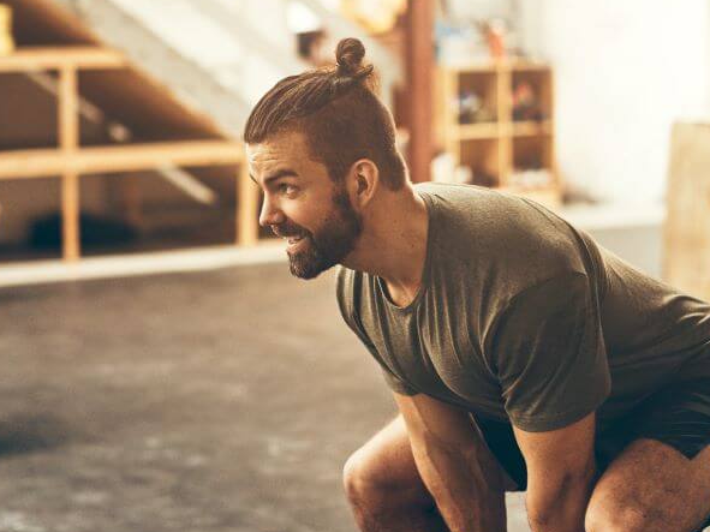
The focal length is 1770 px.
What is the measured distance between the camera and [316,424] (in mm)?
5215

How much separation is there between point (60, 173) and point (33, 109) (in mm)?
1205

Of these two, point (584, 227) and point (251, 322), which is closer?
point (251, 322)

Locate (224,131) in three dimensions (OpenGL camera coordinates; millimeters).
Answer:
(-661, 679, -8956)

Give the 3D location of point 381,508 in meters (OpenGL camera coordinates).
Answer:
(0.04, -0.36, -2.65)

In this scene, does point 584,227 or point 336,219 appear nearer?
point 336,219

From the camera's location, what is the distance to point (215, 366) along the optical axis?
6.15 metres

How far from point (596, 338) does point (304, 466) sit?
2.47 metres

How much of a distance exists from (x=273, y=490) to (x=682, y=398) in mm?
2115

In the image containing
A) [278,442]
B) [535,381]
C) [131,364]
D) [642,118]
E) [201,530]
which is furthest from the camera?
[642,118]

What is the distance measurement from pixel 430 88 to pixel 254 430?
15.4ft

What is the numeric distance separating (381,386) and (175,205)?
4343 mm

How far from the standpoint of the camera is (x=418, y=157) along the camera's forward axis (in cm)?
968

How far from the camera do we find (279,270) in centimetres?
839

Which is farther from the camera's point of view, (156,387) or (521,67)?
(521,67)

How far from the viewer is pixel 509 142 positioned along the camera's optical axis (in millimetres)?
10483

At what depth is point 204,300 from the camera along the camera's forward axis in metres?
7.57

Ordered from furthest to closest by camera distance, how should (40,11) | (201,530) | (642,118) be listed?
(642,118) > (40,11) > (201,530)

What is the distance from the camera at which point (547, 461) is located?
2.30 meters

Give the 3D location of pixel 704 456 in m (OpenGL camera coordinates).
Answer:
(0.48, -0.26, -2.44)

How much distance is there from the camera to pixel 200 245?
9.29 meters

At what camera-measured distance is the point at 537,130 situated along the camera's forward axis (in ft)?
34.8

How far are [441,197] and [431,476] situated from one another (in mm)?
411
